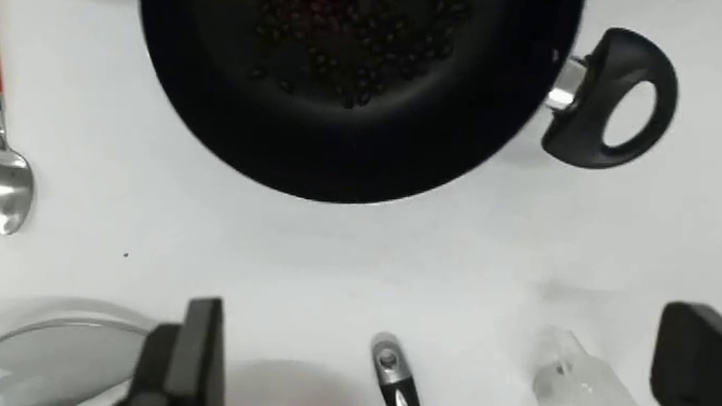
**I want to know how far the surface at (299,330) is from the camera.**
644 millimeters

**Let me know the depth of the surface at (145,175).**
579 millimeters

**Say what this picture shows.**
It shows a black pan holding small dark bean-like pieces on a white surface, seen from above between two dark gripper fingers with a few utensils around it.

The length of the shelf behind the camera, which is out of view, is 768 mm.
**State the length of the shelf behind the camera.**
The shelf behind the camera is 768 mm long.

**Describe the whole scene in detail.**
A black pan with a looped black handle sits on a white surface, with many small dark bean-like pieces inside it. Part of a metal spoon shows at the left edge, a clear lid-like object with a rim is at the lower left, and the end of a black and silver utensil handle and a clear, shiny object are along the bottom. Dark gripper fingers reach in at the lower left and lower right.

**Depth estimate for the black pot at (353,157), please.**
521 millimeters

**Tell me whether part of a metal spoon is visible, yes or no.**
Yes, part of a metal spoon is visible.

